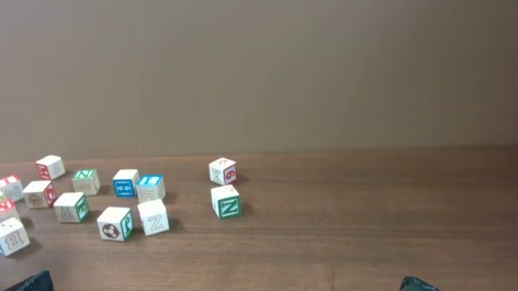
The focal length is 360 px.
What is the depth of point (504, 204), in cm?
43.5
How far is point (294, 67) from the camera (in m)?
0.568
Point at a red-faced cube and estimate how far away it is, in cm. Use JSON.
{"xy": [222, 168], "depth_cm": 52.2}
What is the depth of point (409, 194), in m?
0.472
